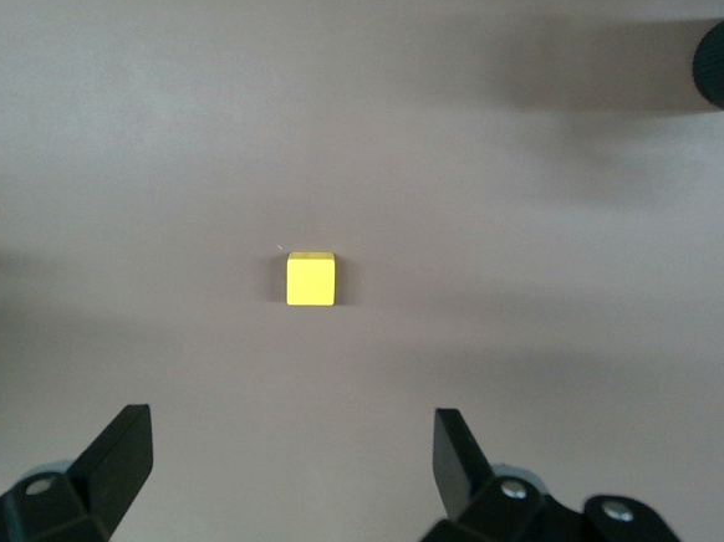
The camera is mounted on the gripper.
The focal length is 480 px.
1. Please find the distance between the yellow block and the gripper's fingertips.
341 millimetres.
